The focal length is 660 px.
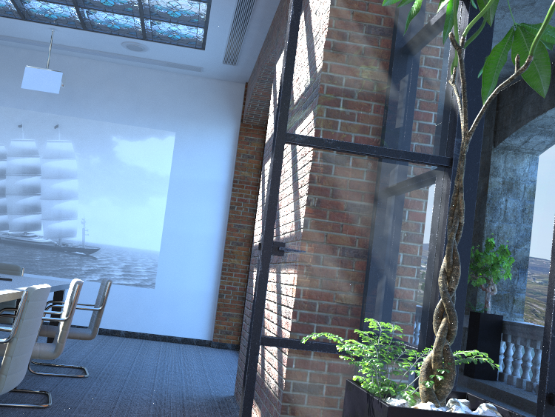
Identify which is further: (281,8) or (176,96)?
(176,96)

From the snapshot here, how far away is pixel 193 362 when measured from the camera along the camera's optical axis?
25.6 ft

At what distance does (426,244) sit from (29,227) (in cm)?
783

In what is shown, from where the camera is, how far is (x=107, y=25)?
8.30 meters

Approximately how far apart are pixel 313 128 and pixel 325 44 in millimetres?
360

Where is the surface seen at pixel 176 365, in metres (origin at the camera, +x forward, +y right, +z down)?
(7.38, -1.15, 1.79)

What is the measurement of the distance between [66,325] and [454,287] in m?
3.71

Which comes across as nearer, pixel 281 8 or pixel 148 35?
pixel 281 8

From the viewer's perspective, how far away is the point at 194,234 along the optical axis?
32.0ft

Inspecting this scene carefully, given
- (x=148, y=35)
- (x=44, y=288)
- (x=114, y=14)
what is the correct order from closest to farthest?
(x=44, y=288), (x=114, y=14), (x=148, y=35)

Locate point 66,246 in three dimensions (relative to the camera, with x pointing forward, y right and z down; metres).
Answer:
(9.44, -3.08, 0.55)

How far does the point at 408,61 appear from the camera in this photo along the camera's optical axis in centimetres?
284

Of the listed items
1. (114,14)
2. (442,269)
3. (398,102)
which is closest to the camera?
(442,269)

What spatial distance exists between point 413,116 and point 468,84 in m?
0.27

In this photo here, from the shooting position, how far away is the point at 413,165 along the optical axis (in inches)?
110

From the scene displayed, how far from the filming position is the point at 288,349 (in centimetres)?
265

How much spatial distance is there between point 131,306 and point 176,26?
4.03 metres

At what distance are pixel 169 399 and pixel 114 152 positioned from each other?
16.8ft

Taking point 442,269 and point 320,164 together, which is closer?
point 442,269

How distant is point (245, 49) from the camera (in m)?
8.56

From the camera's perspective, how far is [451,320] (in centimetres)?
150

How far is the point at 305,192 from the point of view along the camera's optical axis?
2.72 meters

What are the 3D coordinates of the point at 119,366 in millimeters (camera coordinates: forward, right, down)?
(6815, -1668, 1664)
